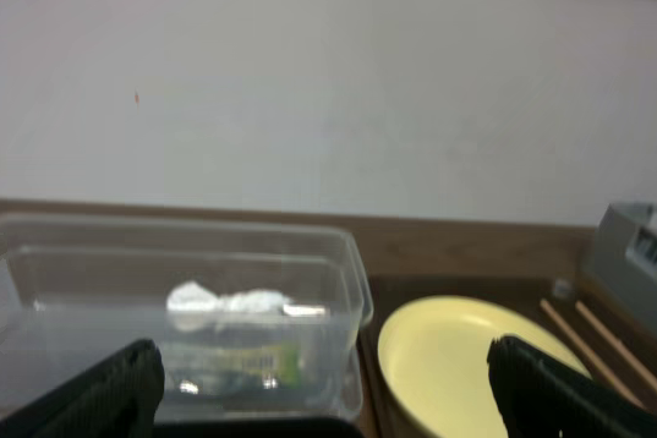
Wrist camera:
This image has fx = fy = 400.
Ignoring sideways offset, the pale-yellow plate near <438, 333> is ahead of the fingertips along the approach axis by 23.7 cm.
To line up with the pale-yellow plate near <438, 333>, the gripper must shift right.
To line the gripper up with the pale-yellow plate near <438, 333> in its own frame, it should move 11.5 cm to the right and 20.7 cm down.
